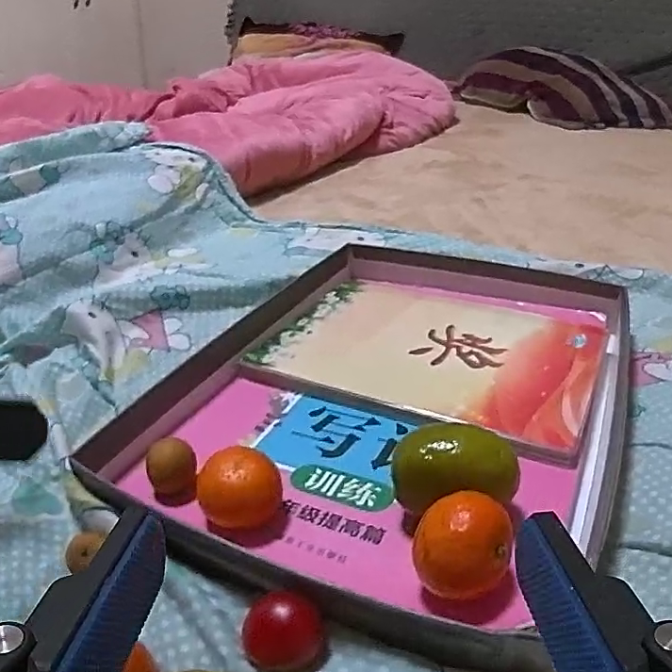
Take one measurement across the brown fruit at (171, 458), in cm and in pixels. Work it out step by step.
True size ≈ 2.9 cm
Edge pixels: (171, 436), (171, 498)
Size in pixels = 498 - 436 = 62 px
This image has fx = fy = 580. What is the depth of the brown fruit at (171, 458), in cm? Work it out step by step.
Distance = focal length * true size / size in pixels = 580 * 2.9 / 62 = 27.1 cm
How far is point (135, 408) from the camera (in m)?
0.29
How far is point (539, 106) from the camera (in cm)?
134.5
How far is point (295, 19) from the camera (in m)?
2.03
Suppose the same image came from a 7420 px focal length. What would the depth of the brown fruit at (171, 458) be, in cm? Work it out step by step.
Distance = focal length * true size / size in pixels = 7420 * 2.9 / 62 = 347.1 cm
